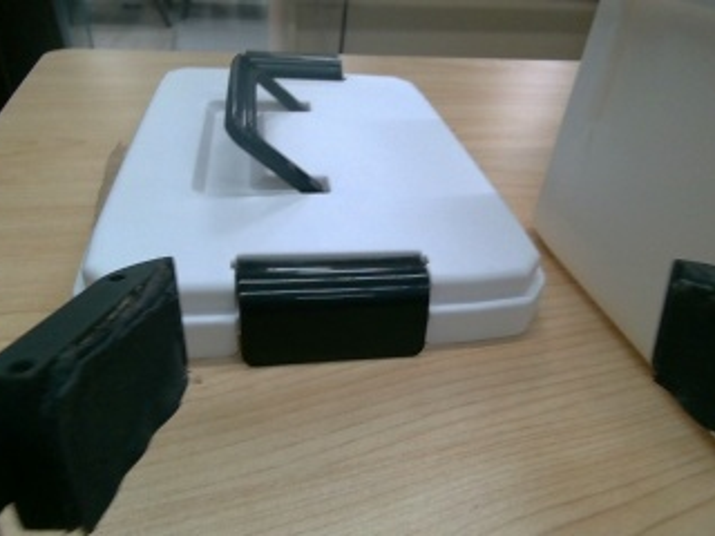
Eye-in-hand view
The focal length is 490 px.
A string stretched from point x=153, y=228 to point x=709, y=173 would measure 193 millimetres.
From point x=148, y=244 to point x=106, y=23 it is 3212 millimetres.
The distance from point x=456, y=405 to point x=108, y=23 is 3289 millimetres.
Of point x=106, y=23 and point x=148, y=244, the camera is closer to point x=148, y=244.
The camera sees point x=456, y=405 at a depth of 165 millimetres.
